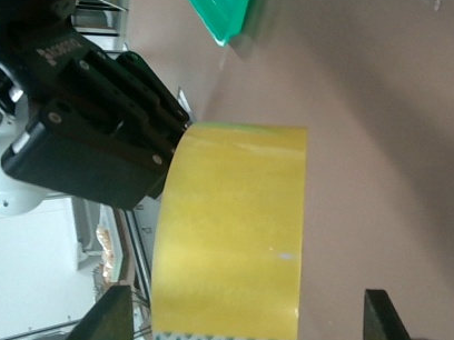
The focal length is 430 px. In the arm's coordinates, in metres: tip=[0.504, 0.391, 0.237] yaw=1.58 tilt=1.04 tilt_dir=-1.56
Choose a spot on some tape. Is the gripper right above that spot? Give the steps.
Tape: pixel (233, 249)
Spot straight below the gripper: (251, 301)
Error right in the picture: about 0.011 m (measured in the arm's xy plane; from this camera angle, the point appears left of the landing spot)
Error up in the picture: about 0.027 m
Picture right, in the arm's axes = (cos(yaw), sin(yaw)) = (cos(1.58), sin(1.58)) = (-0.009, 1.000)
Picture up, in the arm's axes = (-sin(yaw), cos(yaw)) = (-1.000, -0.009)
Move = error right * picture right + error up * picture up = 0.011 * (-0.009, 1.000) + 0.027 * (-1.000, -0.009) = (-0.027, 0.011) m
Target = tip + move = (0.504, 0.391) + (-0.027, 0.011) = (0.477, 0.402) m
Distance to move = sqrt((-0.027)^2 + 0.011^2) = 0.029 m
Lined up (within 0.02 m)? 0.029 >= 0.02, so no
